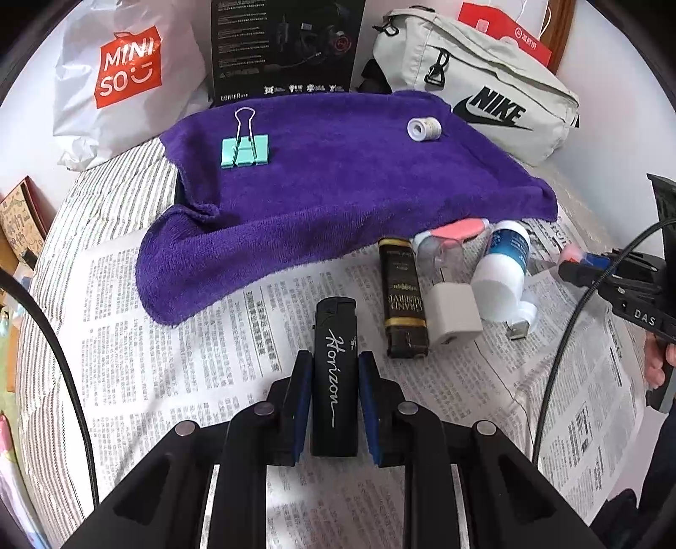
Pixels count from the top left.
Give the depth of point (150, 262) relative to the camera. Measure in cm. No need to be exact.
Estimated at 11 centimeters.

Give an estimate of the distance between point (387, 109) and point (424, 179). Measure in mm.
About 145 millimeters.

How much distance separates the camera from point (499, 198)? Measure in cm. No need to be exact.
Depth: 17 centimeters.

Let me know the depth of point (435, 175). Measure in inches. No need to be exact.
9 inches or so.

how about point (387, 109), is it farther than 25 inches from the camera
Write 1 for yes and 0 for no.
0

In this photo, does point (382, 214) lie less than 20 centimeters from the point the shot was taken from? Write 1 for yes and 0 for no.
1

